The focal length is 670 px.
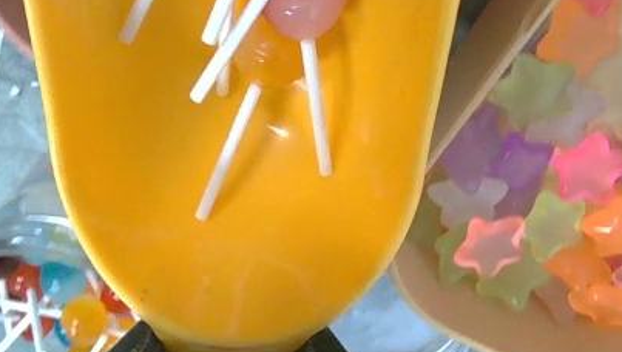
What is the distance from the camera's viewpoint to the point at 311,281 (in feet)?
0.386

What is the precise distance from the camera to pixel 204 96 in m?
0.119

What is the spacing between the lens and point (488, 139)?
0.603ft

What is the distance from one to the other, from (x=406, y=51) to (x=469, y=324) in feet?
0.376

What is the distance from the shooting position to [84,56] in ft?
0.343

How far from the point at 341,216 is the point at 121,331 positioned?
0.365ft

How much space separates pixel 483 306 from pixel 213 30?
0.420 ft

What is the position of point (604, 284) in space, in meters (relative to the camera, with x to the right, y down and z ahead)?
(0.086, 0.032, 0.201)

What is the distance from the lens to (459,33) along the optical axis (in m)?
0.187

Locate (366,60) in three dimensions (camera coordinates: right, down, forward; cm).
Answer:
(0.9, -1.9, 11.3)

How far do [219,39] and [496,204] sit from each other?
0.107 meters

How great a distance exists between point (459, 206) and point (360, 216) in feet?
0.275

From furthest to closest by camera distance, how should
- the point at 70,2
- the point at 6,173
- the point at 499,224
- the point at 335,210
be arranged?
1. the point at 6,173
2. the point at 499,224
3. the point at 335,210
4. the point at 70,2

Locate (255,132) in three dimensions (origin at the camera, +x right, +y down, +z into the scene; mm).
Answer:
(-11, -8, 129)

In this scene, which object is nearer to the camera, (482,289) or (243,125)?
(243,125)

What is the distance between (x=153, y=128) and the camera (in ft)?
0.389

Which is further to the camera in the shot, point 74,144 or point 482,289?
point 482,289

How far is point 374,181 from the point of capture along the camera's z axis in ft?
0.381

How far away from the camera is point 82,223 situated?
0.110 metres

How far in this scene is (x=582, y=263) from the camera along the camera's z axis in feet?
0.666

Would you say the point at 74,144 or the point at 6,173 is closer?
the point at 74,144

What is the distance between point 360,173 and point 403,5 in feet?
0.100

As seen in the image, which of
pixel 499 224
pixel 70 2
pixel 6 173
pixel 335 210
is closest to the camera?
pixel 70 2
